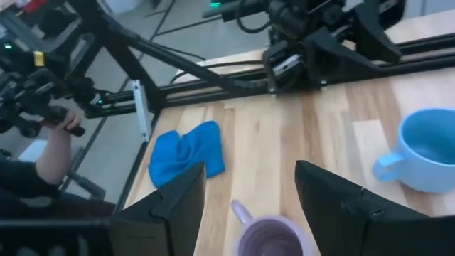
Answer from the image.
Which side edge of the frame is the mug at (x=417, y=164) closest to: left or right?
A: right
B: left
=> A
Suppose the planner mirrors the frame horizontally. Which side, left or right, holds the mug?
A: left
B: right
=> A
